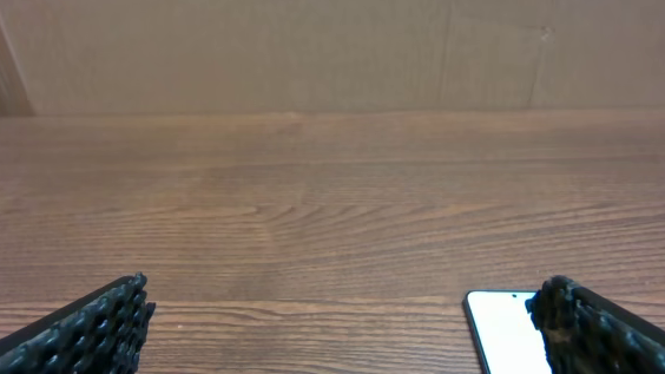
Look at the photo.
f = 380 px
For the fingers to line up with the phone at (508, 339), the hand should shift 12 centimeters to the right.
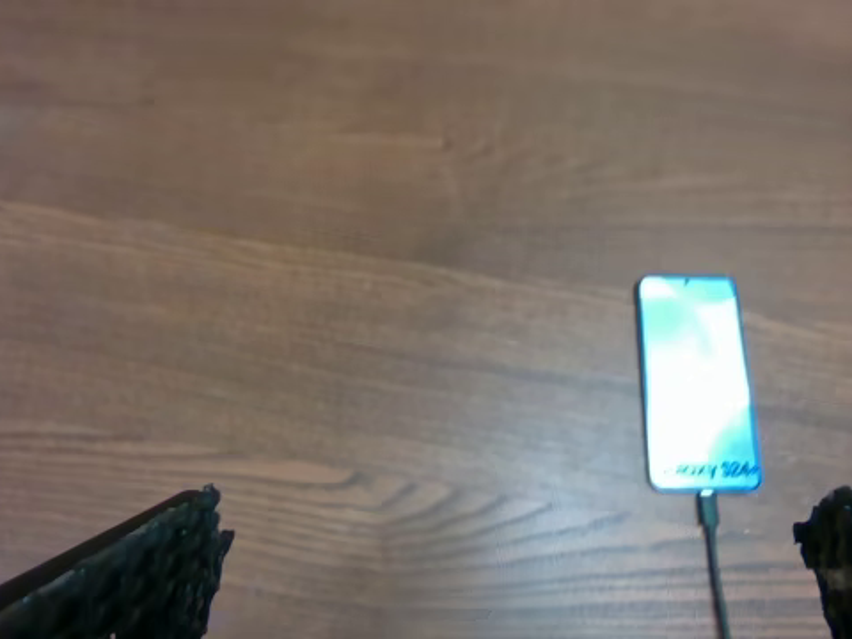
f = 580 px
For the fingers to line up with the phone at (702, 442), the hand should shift 14 centimeters to the right.
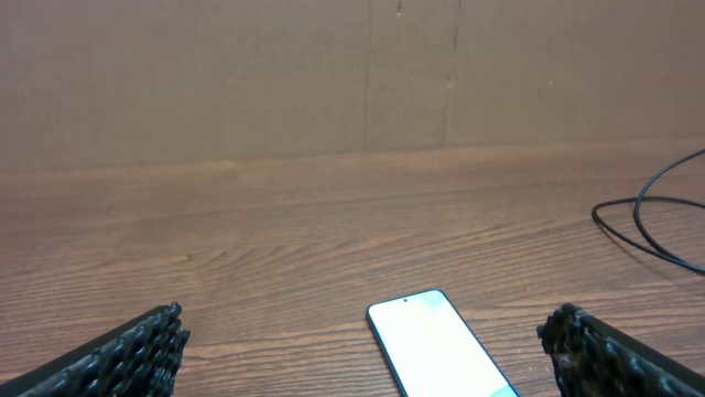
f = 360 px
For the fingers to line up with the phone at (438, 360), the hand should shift 7 centimeters to the right.
